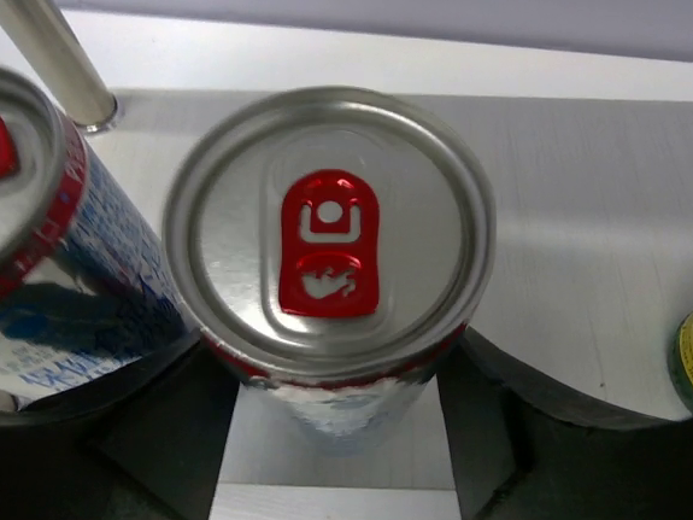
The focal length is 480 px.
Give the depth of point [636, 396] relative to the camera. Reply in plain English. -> The z-distance from the camera to point [636, 396] is 18.4cm.
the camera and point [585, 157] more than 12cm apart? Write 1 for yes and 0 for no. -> 1
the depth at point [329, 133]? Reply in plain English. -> In this image, the depth of point [329, 133] is roughly 7.7cm.
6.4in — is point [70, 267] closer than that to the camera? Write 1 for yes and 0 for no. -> 1
